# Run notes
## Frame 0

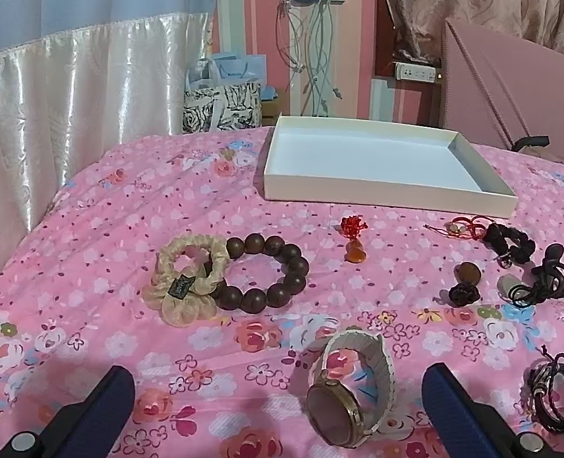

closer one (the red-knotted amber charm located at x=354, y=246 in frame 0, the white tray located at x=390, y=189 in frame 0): red-knotted amber charm
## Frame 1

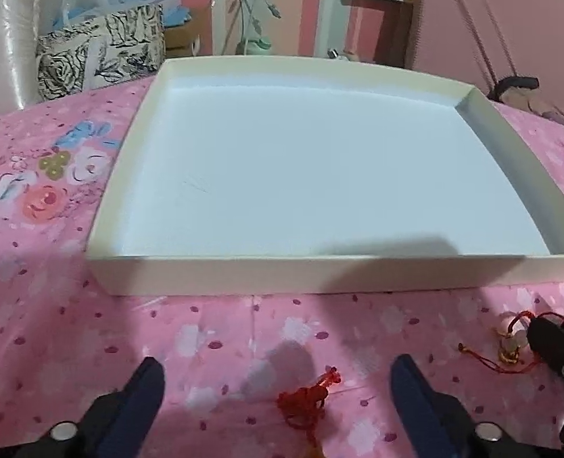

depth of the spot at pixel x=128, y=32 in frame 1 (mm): 481
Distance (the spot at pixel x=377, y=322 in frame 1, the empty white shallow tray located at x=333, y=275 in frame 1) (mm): 37
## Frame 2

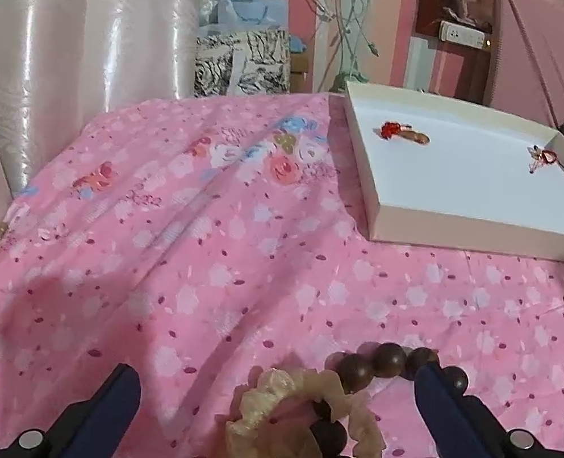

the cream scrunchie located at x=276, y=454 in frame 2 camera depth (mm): 130
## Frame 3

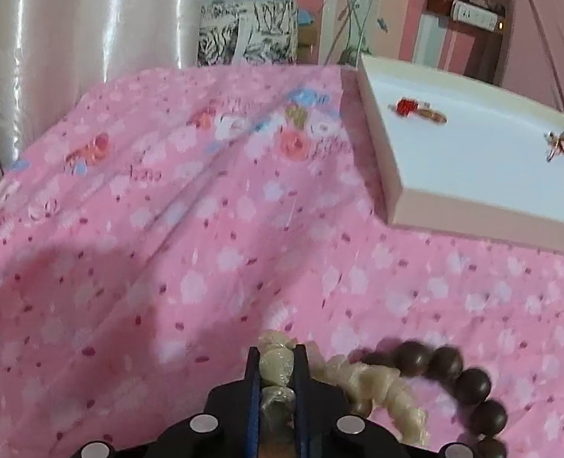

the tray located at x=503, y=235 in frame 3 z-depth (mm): 218
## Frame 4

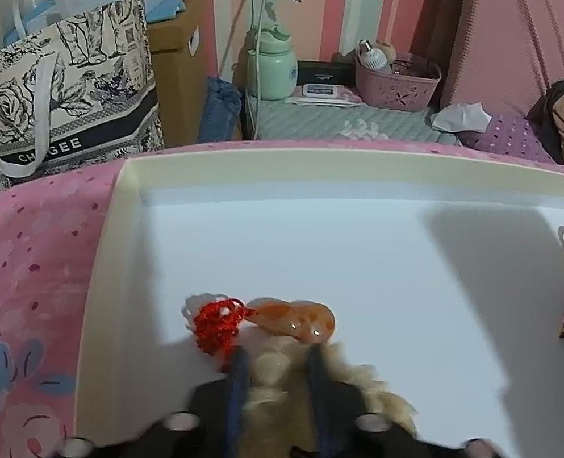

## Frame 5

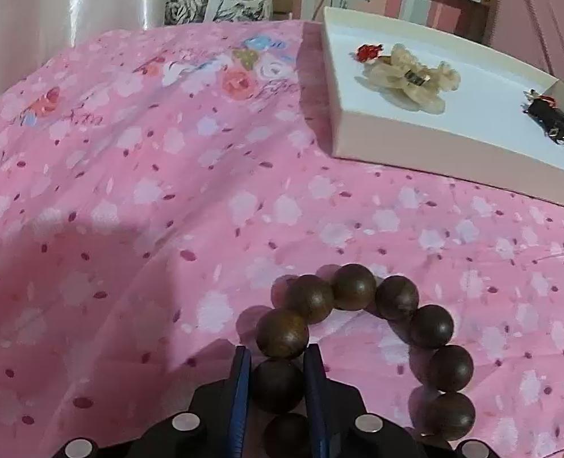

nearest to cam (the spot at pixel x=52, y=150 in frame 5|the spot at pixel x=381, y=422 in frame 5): spot at pixel x=381, y=422 in frame 5
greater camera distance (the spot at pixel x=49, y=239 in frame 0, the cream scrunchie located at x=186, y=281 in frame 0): spot at pixel x=49, y=239 in frame 0
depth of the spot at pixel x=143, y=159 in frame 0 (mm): 530
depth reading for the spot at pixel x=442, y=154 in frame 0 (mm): 563
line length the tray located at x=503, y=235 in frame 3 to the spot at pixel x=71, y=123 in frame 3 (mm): 387
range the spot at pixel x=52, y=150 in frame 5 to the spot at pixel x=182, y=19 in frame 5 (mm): 468
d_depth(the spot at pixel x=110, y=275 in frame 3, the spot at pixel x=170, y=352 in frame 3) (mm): 30
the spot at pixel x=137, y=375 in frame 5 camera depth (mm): 108
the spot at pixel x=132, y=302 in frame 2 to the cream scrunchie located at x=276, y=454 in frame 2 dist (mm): 105
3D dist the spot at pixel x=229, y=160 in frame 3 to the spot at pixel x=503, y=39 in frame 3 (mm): 1018
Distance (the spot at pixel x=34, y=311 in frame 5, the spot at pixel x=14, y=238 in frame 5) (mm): 35
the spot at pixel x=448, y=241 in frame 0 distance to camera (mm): 361
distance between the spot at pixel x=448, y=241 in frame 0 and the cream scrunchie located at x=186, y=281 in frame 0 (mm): 278
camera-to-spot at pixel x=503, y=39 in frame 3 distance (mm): 769
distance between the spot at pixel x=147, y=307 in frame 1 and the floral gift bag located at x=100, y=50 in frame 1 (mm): 519
